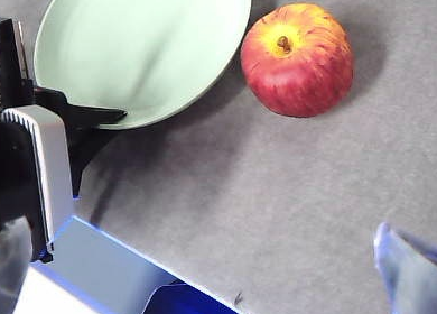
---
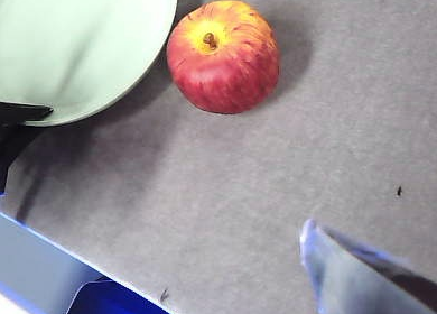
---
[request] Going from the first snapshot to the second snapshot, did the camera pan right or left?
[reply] right
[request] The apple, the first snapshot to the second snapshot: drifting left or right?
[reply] left
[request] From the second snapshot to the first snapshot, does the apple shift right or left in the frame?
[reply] right
